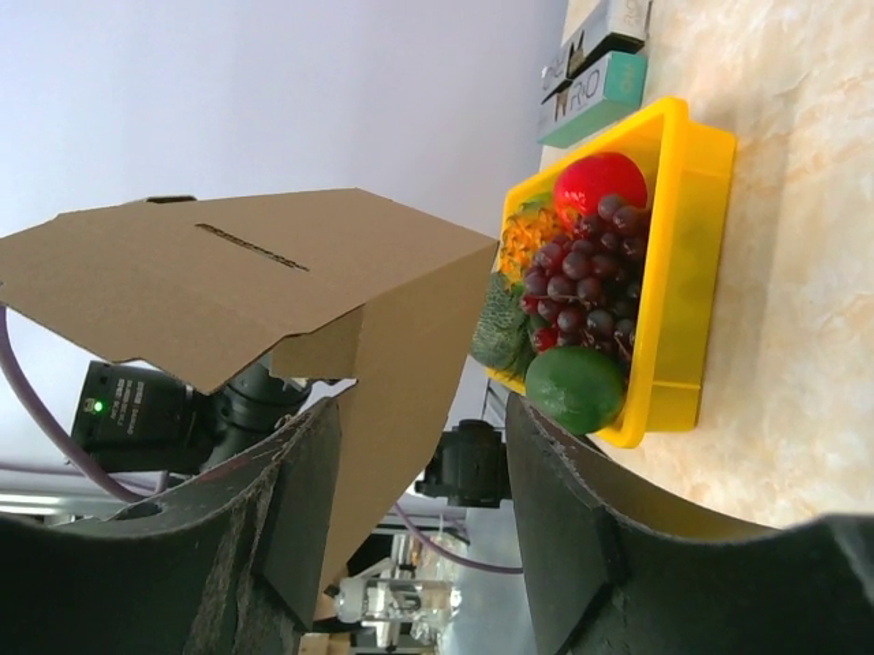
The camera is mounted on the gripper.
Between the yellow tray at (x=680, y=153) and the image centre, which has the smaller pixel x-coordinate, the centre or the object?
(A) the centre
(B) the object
A
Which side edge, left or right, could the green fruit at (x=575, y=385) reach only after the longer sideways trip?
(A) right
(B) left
B
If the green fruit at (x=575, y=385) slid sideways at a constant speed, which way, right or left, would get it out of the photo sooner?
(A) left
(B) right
B
